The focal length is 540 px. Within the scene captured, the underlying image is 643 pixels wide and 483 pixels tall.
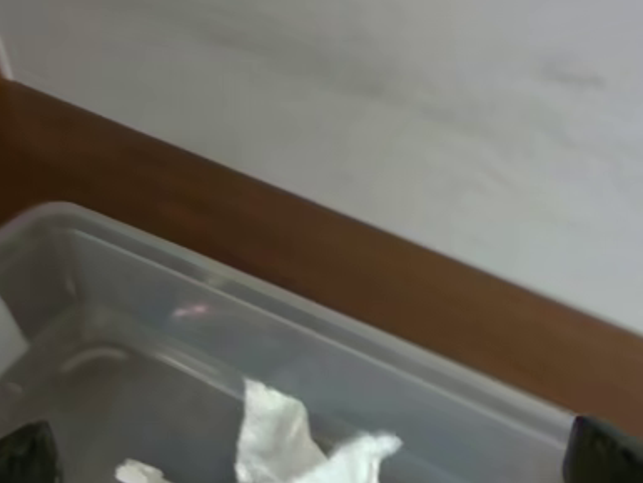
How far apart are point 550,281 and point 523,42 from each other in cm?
18.7

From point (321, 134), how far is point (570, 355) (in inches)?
9.98

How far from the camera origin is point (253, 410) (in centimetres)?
30.2

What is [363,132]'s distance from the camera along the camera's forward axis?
42.3cm

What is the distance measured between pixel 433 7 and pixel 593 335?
266mm

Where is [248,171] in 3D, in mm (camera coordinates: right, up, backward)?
(-68, 65, -504)

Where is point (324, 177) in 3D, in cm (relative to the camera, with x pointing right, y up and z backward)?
(0.3, 5.4, -46.7)

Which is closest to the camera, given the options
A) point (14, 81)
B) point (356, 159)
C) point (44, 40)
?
point (356, 159)

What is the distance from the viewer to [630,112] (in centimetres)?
32.8

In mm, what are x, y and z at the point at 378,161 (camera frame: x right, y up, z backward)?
(45, 63, -432)

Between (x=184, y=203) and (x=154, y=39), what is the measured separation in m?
0.140

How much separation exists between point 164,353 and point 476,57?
10.96 inches

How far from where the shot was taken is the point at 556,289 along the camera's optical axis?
42.8 cm

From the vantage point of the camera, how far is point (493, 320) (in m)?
0.415

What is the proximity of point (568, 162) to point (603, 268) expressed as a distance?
90mm

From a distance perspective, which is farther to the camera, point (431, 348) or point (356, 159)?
point (356, 159)

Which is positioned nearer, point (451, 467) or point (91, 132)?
point (451, 467)

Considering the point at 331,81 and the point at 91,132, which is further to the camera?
the point at 91,132

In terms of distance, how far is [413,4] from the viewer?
34.7 centimetres

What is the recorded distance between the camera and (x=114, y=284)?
0.336 m

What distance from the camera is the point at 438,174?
0.415 m

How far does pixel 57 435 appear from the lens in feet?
1.018

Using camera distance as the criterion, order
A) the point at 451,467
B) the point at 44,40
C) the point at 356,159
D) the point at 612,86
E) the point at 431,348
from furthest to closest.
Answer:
the point at 44,40
the point at 356,159
the point at 431,348
the point at 612,86
the point at 451,467
